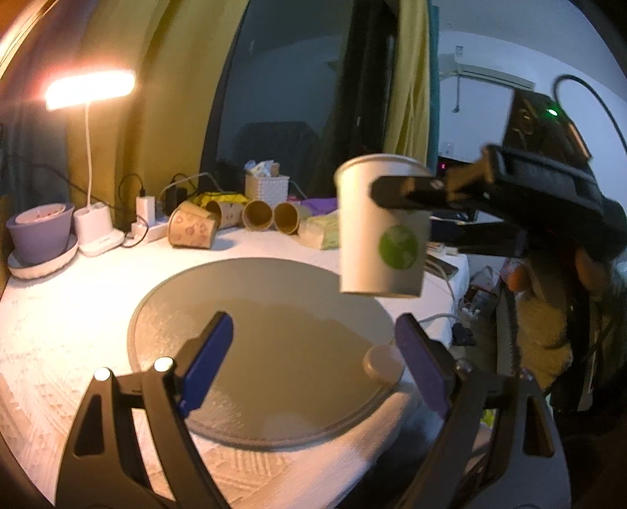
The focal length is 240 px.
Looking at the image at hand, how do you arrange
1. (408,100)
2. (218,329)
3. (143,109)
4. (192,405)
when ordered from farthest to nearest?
(408,100), (143,109), (218,329), (192,405)

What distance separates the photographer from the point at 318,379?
0.631 ft

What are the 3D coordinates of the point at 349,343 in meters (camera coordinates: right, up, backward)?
(0.039, -0.096, -0.241)

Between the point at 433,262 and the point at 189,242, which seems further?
the point at 433,262

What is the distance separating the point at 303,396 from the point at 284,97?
937 mm

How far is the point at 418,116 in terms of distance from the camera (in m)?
1.055

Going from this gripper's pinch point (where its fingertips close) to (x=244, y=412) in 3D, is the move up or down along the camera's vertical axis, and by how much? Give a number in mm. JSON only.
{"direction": "down", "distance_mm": 87}

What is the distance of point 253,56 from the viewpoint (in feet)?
1.842

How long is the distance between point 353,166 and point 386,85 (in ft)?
4.233

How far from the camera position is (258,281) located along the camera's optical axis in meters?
0.336

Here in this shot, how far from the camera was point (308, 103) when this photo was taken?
3.028 feet

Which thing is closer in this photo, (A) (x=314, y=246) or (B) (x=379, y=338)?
(B) (x=379, y=338)

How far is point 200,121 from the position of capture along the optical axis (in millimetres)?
466

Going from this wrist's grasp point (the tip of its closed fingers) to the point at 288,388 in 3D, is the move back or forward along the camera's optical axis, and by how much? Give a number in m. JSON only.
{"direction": "forward", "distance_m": 0.048}

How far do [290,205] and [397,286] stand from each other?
44.2 centimetres

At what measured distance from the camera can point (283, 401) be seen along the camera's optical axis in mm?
165

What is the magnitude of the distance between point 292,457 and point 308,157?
3.605ft

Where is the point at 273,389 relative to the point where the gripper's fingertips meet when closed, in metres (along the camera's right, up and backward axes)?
(-0.032, -0.079, -0.044)

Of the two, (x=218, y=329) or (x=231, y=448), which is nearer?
(x=218, y=329)

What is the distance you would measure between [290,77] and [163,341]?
3.160ft

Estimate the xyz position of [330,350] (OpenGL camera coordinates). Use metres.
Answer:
(0.019, -0.098, -0.228)

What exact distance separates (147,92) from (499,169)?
582 millimetres

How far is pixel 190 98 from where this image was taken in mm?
409

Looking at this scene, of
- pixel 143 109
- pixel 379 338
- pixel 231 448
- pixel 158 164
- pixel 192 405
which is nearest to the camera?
pixel 192 405

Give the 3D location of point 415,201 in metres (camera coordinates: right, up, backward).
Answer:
(0.052, 0.026, -0.112)

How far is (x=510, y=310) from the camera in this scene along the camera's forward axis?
1191mm

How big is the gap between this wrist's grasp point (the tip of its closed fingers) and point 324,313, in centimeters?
16.4
